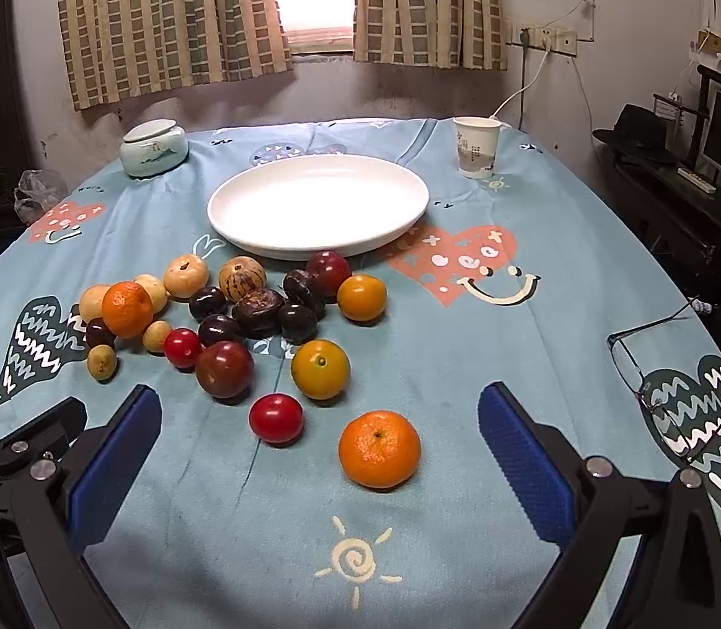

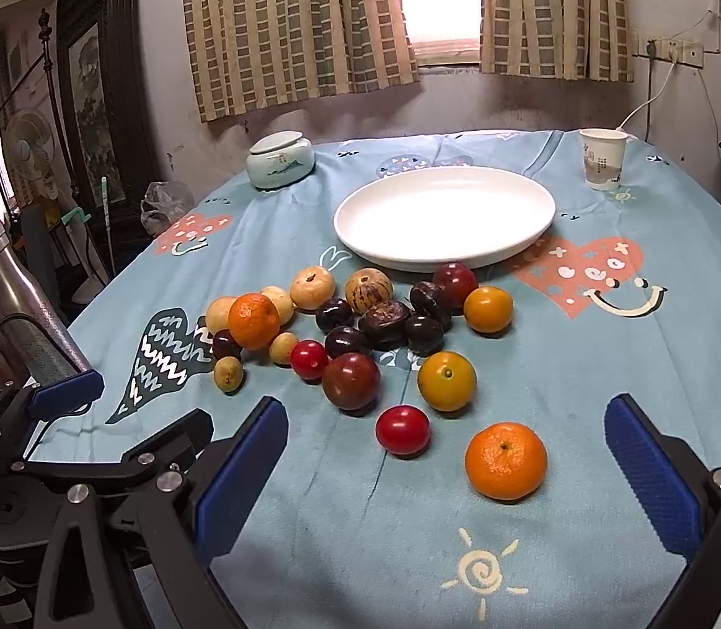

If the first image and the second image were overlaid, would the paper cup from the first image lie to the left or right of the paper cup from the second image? Left
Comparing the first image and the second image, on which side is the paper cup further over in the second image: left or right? Right
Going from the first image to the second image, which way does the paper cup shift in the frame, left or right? Right
